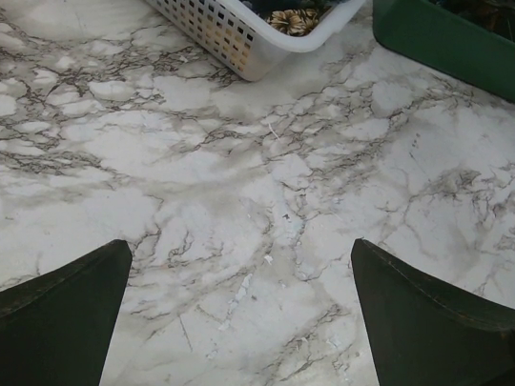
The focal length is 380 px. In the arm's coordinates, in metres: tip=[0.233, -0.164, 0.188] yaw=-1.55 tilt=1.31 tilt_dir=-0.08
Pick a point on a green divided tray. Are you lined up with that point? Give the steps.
Green divided tray: at (412, 27)
Going straight down, the gripper lands at: (176, 307)
Error right in the image ≈ 0.251 m
Error up in the image ≈ 0.339 m
Image right, in the arm's axes = (cos(yaw), sin(yaw)) = (cos(-1.55), sin(-1.55)) = (0.021, -1.000)
Image up, in the arm's axes = (-sin(yaw), cos(yaw)) = (1.000, 0.021)
Move = error right × image right + error up × image up = 0.251 × (0.021, -1.000) + 0.339 × (1.000, 0.021) = (0.344, -0.244) m
Goal = tip + move = (0.233, -0.164) + (0.344, -0.244) = (0.577, -0.408) m
Length of the move = √(0.344² + (-0.244)²) = 0.422 m
Lined up (within 0.02 m)? 0.422 ≥ 0.02, so no
